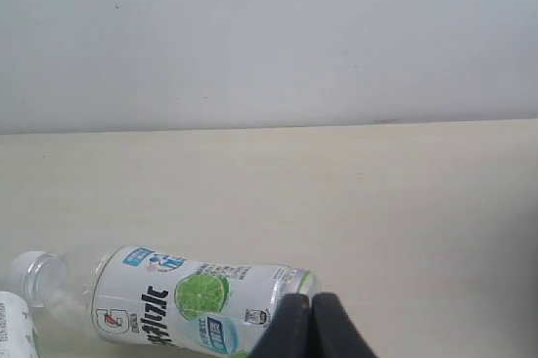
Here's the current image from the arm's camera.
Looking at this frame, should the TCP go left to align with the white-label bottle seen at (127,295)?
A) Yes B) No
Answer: A) Yes
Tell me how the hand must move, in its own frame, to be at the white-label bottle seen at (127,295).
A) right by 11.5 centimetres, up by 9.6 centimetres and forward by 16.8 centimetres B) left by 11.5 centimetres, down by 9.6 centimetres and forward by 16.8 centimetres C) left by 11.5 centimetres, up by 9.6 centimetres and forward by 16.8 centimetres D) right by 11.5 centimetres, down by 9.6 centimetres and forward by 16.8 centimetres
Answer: B) left by 11.5 centimetres, down by 9.6 centimetres and forward by 16.8 centimetres
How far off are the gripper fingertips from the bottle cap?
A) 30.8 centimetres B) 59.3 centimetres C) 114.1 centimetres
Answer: A) 30.8 centimetres
